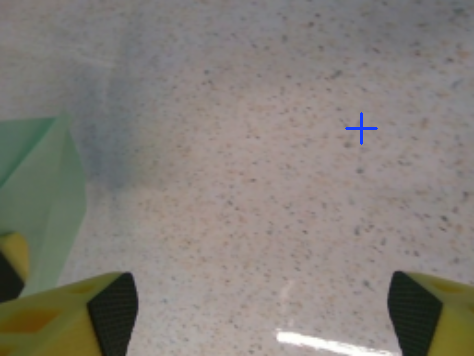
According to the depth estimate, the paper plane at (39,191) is 0.262 meters from the camera.
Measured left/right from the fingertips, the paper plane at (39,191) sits 0.182 meters to the left.
